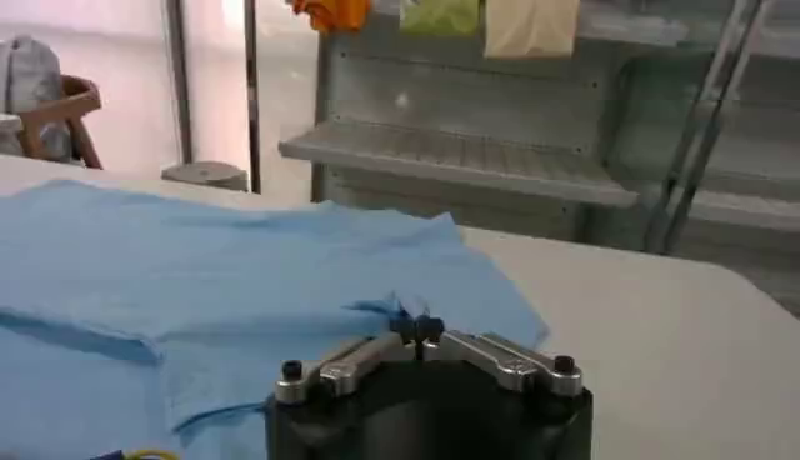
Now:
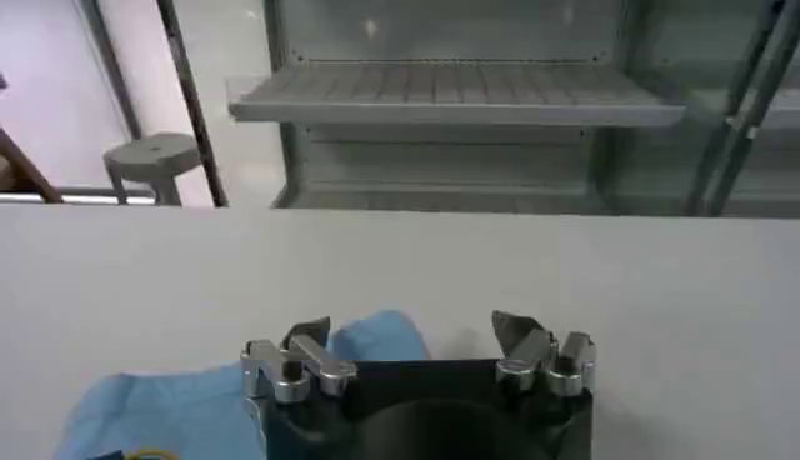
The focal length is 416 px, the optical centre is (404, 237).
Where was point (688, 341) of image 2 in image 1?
[542, 290]
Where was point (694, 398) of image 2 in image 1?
[531, 308]
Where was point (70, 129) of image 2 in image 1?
[134, 148]
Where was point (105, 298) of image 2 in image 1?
[213, 227]
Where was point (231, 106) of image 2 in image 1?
[280, 144]
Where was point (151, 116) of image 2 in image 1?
[204, 149]
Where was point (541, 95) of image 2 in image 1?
[526, 170]
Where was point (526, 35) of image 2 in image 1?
[524, 124]
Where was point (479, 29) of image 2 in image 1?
[486, 114]
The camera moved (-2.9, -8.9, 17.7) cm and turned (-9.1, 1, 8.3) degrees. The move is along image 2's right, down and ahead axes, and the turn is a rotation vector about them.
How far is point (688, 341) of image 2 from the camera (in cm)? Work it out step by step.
Same point in image 1: (542, 290)
Lens distortion: small
Corrected for the turn = (542, 290) rotated by (9.1, -1, -8.3) degrees = (535, 204)
Parallax in x = 535 - 688 = -153 px
Pixels from centre = 535 - 404 = 131 px
Depth = (focal length * move right - pixels from centre * move ahead) / parallax = (416 * (-2.9) - 131 * 17.7) / (-153) = (-1206.4 - 2318.7) / (-153) = -3525.1 / (-153) = 23.0 cm
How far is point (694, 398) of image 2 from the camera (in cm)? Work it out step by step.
Same point in image 1: (531, 308)
Lens distortion: small
Corrected for the turn = (531, 308) rotated by (9.1, -1, -8.3) degrees = (526, 223)
Parallax in y = 223 - 398 = -175 px
Pixels from centre = 223 - 237 = -14 px
Depth = (focal length * move down - pixels from centre * move ahead) / parallax = (416 * (-8.9) - (-14) * 17.7) / (-175) = (-3702.4 - (-247.8)) / (-175) = -3454.6 / (-175) = 19.7 cm
